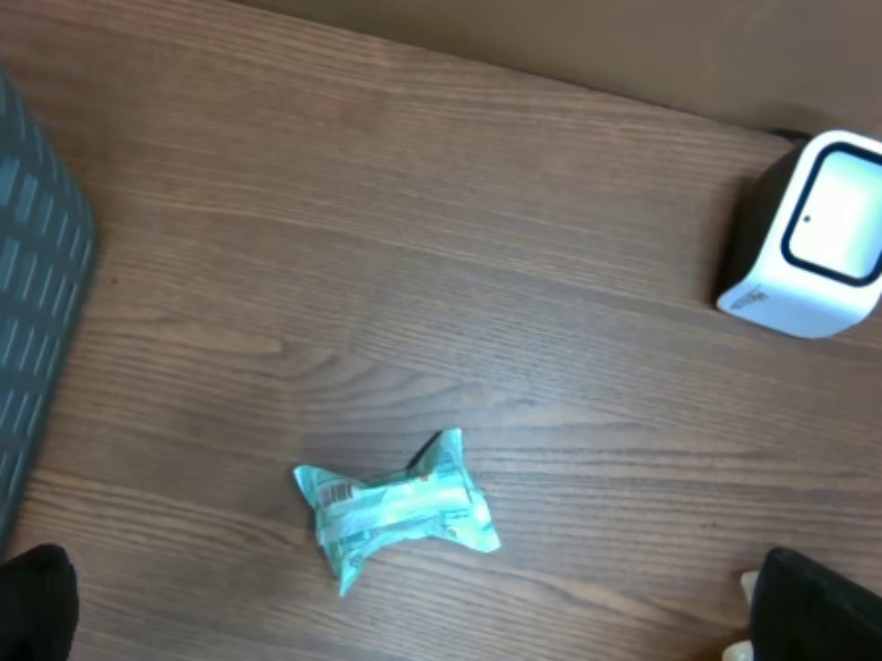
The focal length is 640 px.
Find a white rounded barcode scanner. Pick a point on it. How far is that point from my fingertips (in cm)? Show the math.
Where the fingertips would meet: pixel (399, 583), depth ~ 9.5 cm
White rounded barcode scanner: pixel (829, 210), depth ~ 42.4 cm
Forward = object depth - fingertip depth = 42.4 - 9.5 = 32.9 cm
Right of the fingertips ~ 28.4 cm
Down from the fingertips ~ -13.2 cm
Total distance = sqrt(forward**2 + right**2 + down**2) = sqrt(32.9**2 + 28.4**2 + (-13.2)**2) = 45.4 cm
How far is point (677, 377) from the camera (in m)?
0.48
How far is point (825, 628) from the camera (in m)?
0.07
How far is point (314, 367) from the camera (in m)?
0.46
